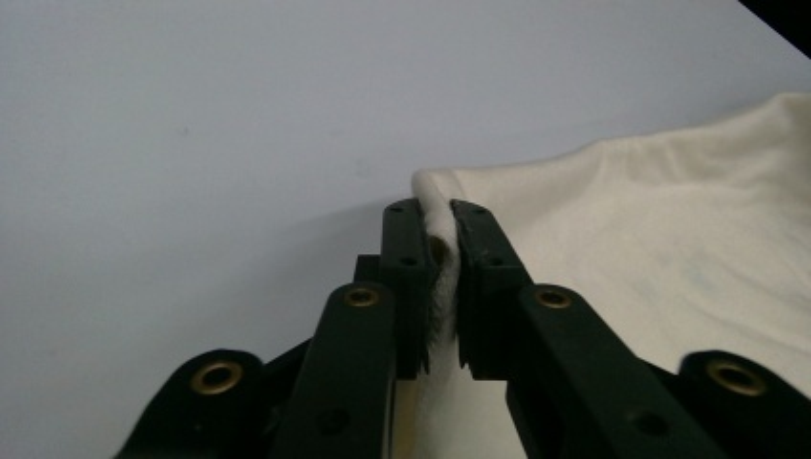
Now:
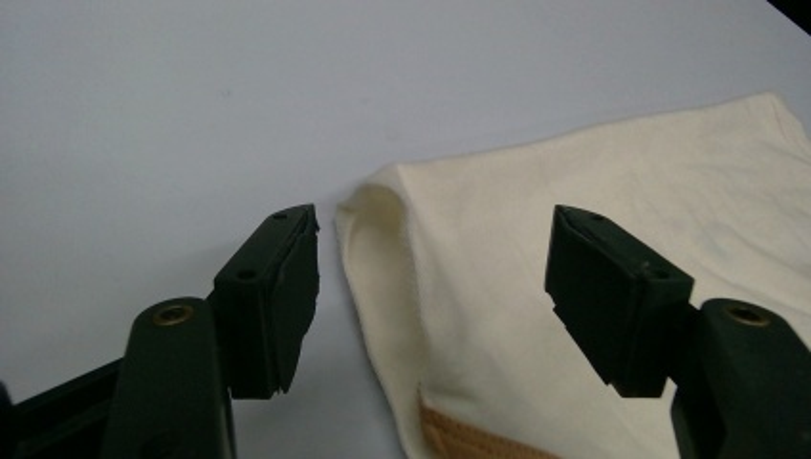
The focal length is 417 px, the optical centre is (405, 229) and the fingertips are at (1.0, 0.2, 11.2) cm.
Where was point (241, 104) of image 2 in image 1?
[203, 141]
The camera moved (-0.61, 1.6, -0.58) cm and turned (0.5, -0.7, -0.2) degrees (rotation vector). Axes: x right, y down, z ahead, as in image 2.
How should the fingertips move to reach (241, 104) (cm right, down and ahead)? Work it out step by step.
Same point in image 1: (203, 141)
Lens distortion: small
Without the rotation = (203, 141) rotated by (-0.5, 0.7, 0.2) degrees = (210, 145)
Parallax in y = 145 - 104 = 41 px
Pixels from centre = 145 - 229 = -84 px
Depth = (focal length × move down - pixels from centre × move ahead) / parallax = (417 × 1.6 - (-84) × (-0.58)) / 41 = (667.2 - 48.72) / 41 = 618.48 / 41 = 15.1 cm
Right of the camera = (x - centre x) × depth / focal length = (241 - 405) × 15.1 / 417 = -5.9 cm
Down from the camera = (y - centre y) × depth / focal length = (104 - 229) × 15.1 / 417 = -4.5 cm
From the fingertips = (right, down, depth) - fingertips = (-5.9, -4.5, 15.1) - (1.0, 0.2, 11.2) = (-6.9, -4.7, 3.9) cm
Would the fingertips close on that exact spot? no
